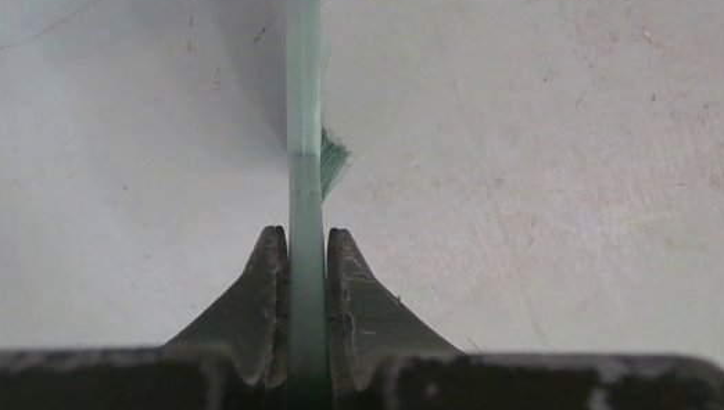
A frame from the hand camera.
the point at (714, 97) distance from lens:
11.6 inches.
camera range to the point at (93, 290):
12.3 inches.
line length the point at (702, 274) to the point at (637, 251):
1.4 inches.
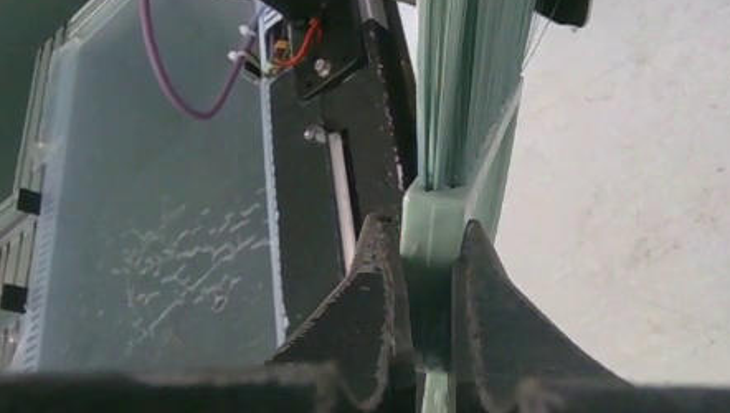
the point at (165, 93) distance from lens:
29.1 inches.
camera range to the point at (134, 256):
27.2 inches.
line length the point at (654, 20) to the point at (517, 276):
6.6 inches.
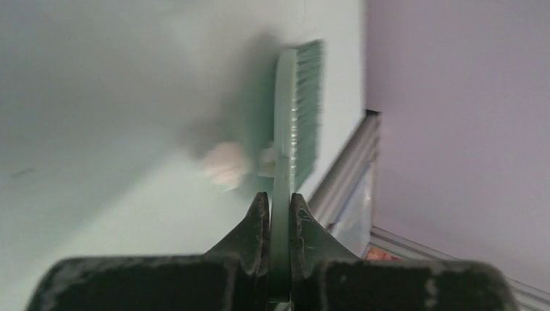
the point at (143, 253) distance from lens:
5.5 inches.
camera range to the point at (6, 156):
3.5 inches.
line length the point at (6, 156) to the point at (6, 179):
0.3 inches.
